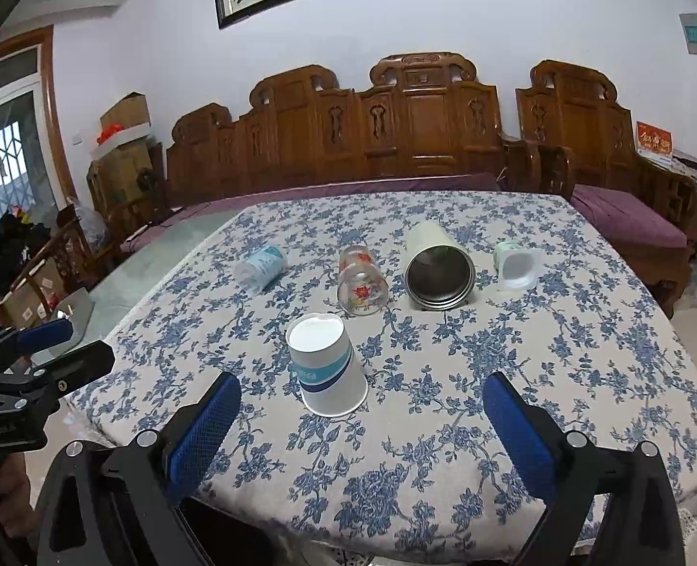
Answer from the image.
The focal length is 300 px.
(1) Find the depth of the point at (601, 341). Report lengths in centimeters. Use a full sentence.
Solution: The camera sees the point at (601, 341) at a depth of 26.8 cm.
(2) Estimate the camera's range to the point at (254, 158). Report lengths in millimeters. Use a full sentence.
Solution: The distance between the lens and the point at (254, 158) is 1586 mm.
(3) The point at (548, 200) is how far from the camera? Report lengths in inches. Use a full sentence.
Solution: The range from the camera to the point at (548, 200) is 25.9 in.
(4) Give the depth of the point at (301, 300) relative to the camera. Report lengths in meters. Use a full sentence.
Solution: The distance between the lens and the point at (301, 300) is 0.449 m.
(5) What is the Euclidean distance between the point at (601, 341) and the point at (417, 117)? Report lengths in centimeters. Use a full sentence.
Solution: A string stretched from the point at (601, 341) to the point at (417, 117) would measure 132.9 cm.
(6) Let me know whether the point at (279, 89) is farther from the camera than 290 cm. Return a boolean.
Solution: false
